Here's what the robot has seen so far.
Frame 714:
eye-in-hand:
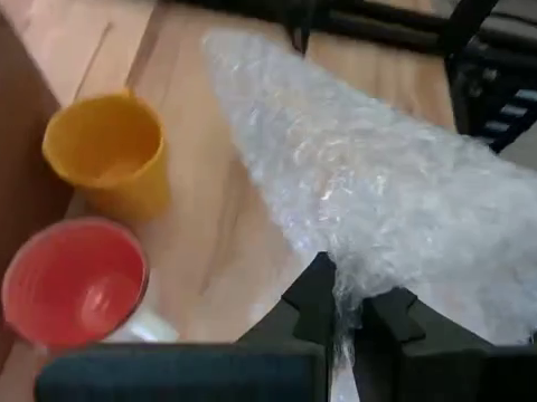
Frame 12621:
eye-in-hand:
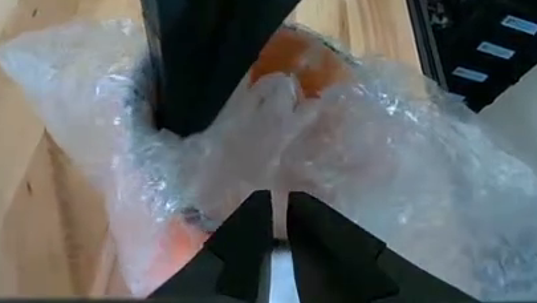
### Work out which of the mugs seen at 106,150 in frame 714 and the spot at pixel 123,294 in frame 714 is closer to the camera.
spot at pixel 123,294 in frame 714

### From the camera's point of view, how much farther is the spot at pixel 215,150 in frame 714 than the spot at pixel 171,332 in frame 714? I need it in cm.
9.2

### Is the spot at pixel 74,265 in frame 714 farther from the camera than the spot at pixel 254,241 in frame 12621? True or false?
true

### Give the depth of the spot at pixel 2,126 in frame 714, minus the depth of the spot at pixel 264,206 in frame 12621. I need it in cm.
17.8

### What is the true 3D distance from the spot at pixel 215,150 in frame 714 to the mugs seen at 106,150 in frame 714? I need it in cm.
11.2

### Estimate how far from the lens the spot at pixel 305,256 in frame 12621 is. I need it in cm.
8.9

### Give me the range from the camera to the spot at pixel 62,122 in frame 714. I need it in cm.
31.5

